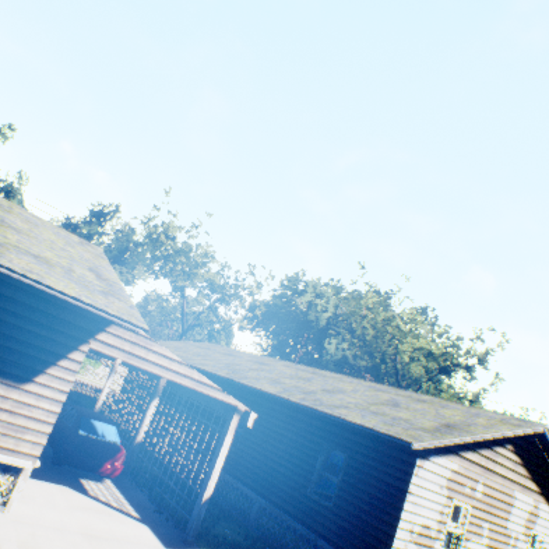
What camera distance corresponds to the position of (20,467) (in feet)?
27.8

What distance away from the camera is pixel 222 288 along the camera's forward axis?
5685 centimetres

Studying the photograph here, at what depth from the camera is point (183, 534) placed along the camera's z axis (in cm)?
1118

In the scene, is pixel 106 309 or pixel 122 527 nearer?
pixel 106 309

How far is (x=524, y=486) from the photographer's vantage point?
51.9 ft

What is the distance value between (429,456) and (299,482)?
4.22 metres

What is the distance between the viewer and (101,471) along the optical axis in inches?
494

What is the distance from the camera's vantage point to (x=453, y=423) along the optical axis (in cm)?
1378

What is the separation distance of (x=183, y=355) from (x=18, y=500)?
13771 mm

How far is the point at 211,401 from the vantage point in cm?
1361

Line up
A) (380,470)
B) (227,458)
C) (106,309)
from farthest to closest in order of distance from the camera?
(227,458) → (380,470) → (106,309)

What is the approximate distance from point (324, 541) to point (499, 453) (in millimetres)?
6135

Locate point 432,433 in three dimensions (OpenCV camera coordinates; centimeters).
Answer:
(398, 418, 1224)

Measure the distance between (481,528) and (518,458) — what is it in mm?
2727

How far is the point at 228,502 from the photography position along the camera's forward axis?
16.3 meters

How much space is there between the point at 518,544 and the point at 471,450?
458cm

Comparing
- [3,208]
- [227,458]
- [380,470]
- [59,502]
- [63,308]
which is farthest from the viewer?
[227,458]

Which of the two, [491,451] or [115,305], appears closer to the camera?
[115,305]

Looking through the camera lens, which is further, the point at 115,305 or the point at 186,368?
the point at 186,368

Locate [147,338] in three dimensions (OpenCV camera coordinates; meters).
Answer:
(-3.06, 1.55, 10.24)

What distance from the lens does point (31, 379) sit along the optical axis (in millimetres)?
8593

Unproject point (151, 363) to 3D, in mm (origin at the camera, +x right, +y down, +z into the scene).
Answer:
(-2982, 2163, 10299)

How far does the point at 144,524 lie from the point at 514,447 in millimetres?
11797
